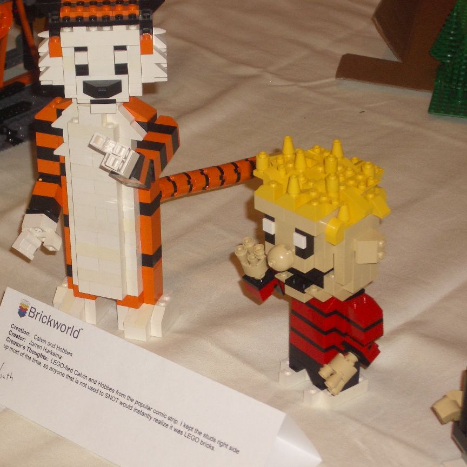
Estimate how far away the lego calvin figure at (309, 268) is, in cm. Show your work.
Edges: (334, 141), (322, 390)
Physical size ≈ 15.4 cm
Size in pixels = √((334 − 322)² + (390 − 141)²) = 249 px
Focal length ≈ 1580 px
Distance = focal length × physical size ÷ size in pixels = 1580 × 15.4 ÷ 249 = 97.7 cm
